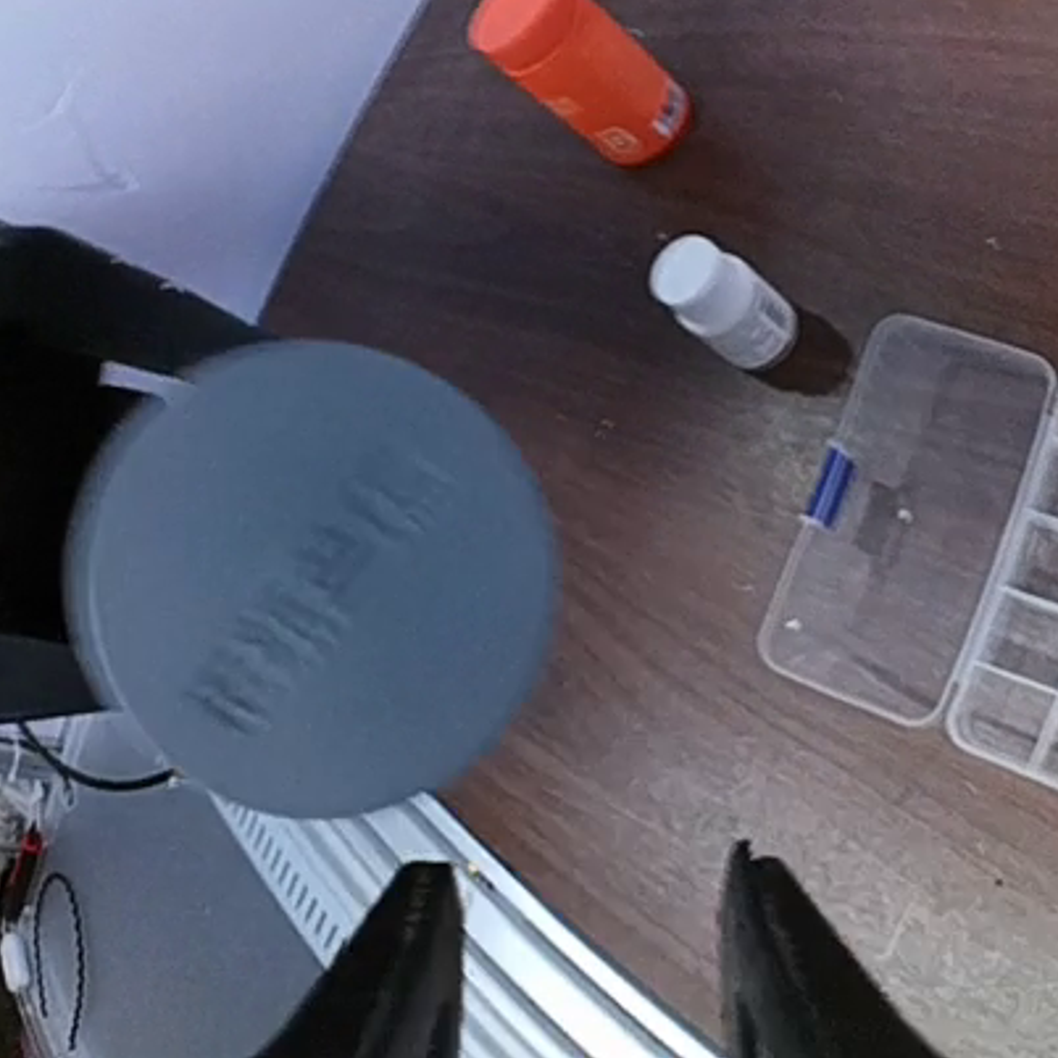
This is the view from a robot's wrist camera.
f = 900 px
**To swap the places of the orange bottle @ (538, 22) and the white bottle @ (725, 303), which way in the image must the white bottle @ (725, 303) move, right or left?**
left

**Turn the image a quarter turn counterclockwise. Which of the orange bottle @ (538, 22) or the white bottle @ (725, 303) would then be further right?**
the white bottle

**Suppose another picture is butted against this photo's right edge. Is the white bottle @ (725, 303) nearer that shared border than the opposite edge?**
yes

